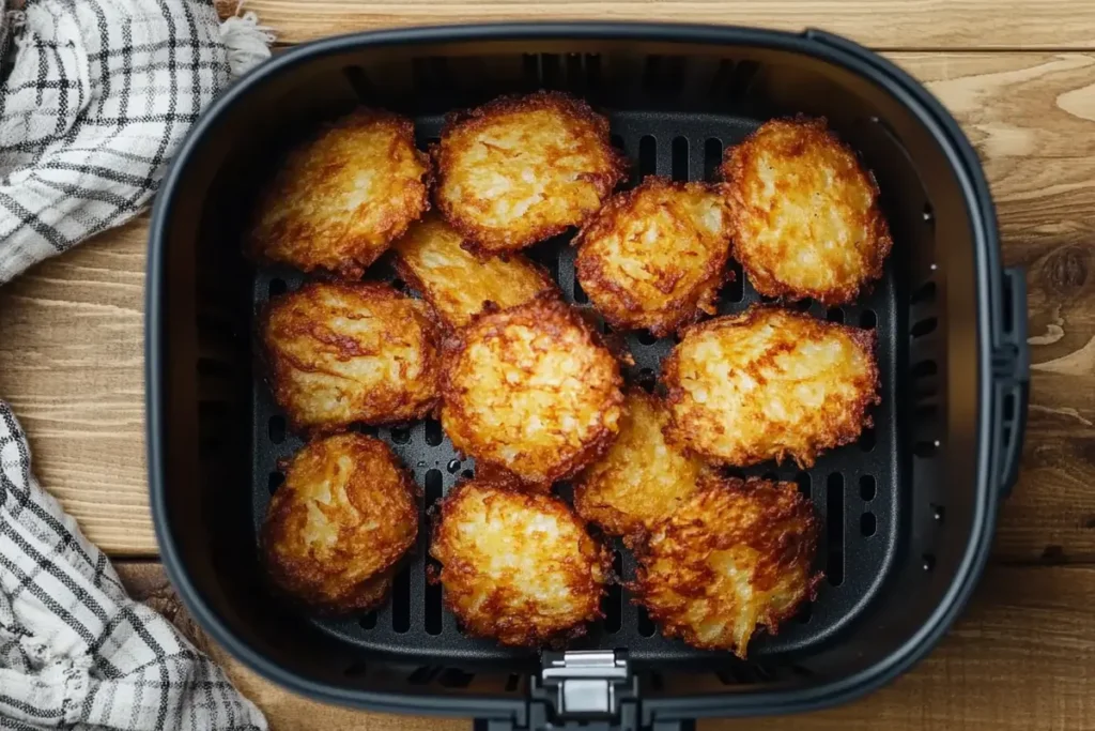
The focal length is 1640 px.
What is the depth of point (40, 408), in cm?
65.3
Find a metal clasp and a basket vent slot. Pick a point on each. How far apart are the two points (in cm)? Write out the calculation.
Metal clasp: at (586, 681), depth ≈ 55.6 cm
Basket vent slot: at (834, 529), depth ≈ 64.7 cm
Gap in the image plane ≈ 10.9 cm
Depth gap = 64.7 - 55.6 = 9.1 cm
Straight-line distance = sqrt(gap in the image plane^2 + depth gap^2) = sqrt(10.9^2 + 9.1^2) = 14.2 cm
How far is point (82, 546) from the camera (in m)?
0.645
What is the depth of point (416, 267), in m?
0.644
